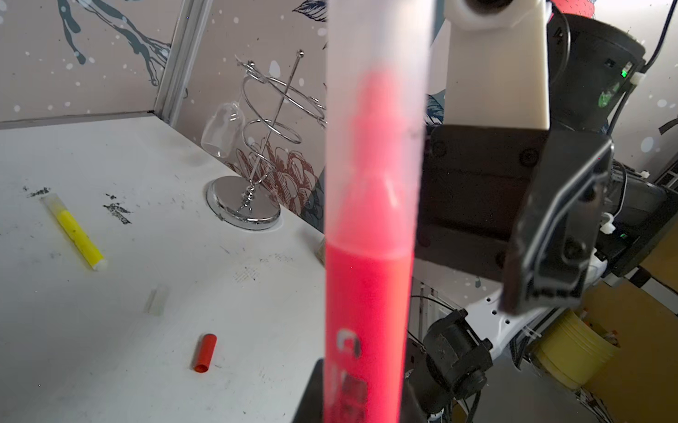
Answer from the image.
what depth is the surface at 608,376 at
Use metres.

0.737 metres

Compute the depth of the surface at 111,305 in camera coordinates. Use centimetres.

38.1 centimetres

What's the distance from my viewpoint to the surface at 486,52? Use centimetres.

13.7 centimetres

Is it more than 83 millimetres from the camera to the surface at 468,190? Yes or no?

yes

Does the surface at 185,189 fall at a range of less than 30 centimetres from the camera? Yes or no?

no

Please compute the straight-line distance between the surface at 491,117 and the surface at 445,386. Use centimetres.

40.8 centimetres

